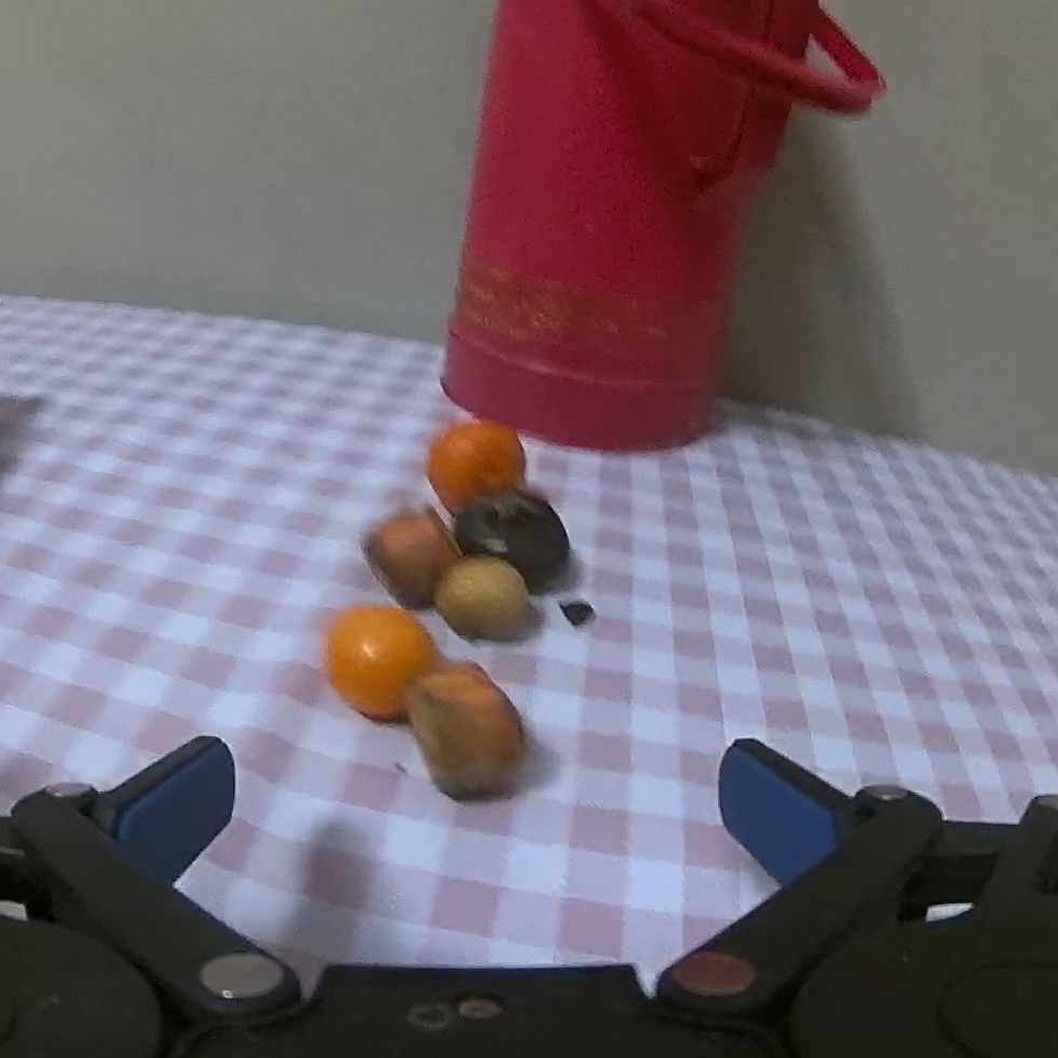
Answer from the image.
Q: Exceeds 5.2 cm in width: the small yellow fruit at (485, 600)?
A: no
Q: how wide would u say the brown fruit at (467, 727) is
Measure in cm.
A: about 2.5 cm
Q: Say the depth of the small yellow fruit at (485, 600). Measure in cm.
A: about 24.6 cm
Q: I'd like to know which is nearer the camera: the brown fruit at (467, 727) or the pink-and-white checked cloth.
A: the brown fruit
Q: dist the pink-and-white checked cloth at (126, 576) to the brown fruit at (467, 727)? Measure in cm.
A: about 14.5 cm
